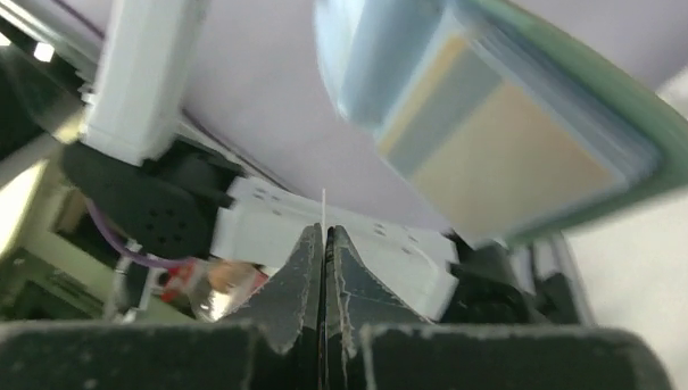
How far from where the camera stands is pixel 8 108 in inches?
146.67

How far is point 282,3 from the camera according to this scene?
618 millimetres

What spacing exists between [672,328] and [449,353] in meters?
0.444

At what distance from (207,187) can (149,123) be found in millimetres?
64

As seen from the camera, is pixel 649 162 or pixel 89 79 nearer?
pixel 649 162

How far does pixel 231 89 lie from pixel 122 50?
379 mm

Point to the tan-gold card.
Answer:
(521, 149)

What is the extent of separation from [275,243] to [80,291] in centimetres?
577.6

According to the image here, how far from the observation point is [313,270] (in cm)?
10.5

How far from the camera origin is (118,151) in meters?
0.359

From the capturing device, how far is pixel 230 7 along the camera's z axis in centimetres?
63.2

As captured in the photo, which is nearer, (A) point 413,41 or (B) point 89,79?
(A) point 413,41

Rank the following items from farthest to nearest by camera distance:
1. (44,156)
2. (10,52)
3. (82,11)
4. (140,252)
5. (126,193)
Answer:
1. (44,156)
2. (82,11)
3. (10,52)
4. (140,252)
5. (126,193)

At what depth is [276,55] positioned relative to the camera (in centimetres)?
66.1

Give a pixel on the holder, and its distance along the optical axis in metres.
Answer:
[578, 75], 0.128 metres

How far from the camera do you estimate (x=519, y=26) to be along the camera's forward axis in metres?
0.126

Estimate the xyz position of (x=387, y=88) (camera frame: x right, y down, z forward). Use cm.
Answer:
(1.4, -3.4, 15.7)

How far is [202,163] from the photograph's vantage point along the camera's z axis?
1.318ft

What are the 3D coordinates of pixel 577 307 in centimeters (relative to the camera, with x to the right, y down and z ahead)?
(21.9, 10.6, 47.1)
